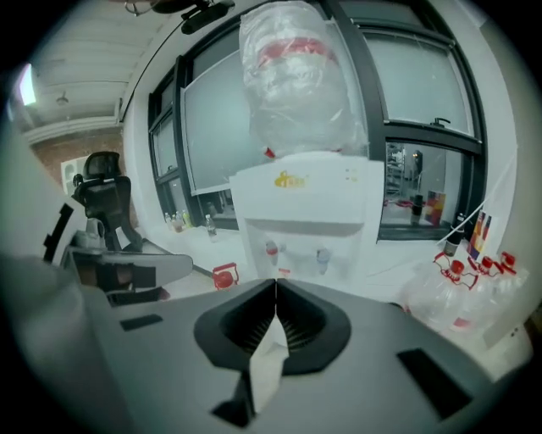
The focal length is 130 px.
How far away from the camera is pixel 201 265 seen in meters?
0.705

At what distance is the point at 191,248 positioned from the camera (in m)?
0.902

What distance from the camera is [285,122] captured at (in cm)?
22.2

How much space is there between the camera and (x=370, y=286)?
0.415 meters

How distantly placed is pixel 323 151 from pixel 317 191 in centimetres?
12.7

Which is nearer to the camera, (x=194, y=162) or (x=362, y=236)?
(x=362, y=236)

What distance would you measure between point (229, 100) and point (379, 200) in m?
1.209

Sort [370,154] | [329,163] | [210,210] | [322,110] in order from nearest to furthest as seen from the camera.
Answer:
1. [329,163]
2. [322,110]
3. [370,154]
4. [210,210]

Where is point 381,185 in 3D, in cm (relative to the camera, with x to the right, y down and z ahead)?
(15.8, -4.6, 15.4)

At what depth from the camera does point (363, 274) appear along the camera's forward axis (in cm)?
21.1

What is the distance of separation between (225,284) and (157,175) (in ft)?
7.005

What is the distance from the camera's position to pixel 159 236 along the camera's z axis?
1.252 m

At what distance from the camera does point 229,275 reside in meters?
0.426

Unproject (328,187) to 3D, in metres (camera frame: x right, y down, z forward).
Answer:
(0.083, -0.044, 0.188)

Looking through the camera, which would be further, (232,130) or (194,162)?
(194,162)

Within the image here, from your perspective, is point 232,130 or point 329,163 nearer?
point 329,163

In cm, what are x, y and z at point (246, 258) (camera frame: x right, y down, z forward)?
(-16.7, 25.1, 72.4)

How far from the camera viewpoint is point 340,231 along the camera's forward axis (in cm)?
23.4

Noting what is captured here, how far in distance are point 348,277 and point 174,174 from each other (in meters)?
1.819

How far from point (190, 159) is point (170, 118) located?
71.3 centimetres

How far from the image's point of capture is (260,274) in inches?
13.67

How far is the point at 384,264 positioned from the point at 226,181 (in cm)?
123.7

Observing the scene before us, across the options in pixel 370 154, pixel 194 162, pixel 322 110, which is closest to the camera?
pixel 322 110
